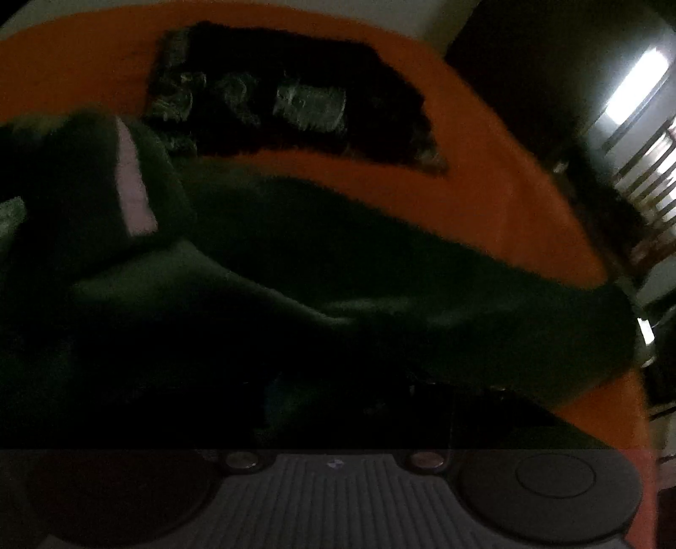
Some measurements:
pixel <301, 116> depth from viewpoint (centimeters)	23
pixel <292, 118> depth from viewpoint (centimeters)	23
pixel <107, 94> depth from viewpoint (centimeters)	19
pixel <503, 119> depth from viewpoint (centimeters)	78
pixel <149, 224> depth from viewpoint (centimeters)	13
pixel <349, 470> depth from viewpoint (centimeters)	6
range pixel <107, 94> to pixel <149, 224> (centimeters)	20
